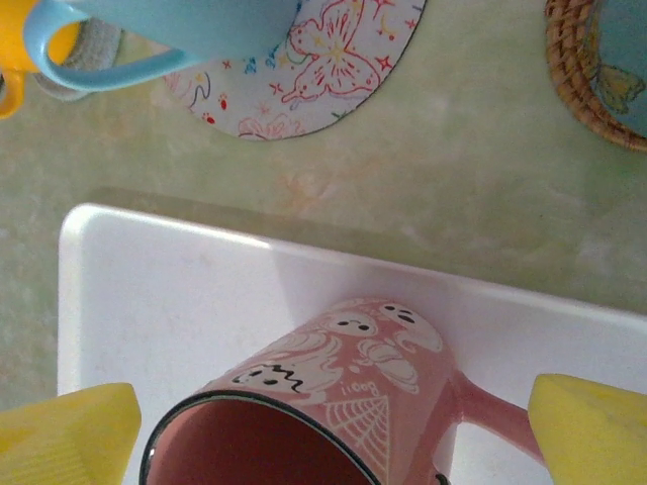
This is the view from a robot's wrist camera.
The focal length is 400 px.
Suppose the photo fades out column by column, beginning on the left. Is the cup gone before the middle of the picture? Yes
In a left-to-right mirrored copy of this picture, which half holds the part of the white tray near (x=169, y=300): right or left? Right
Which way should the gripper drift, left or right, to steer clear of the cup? Right
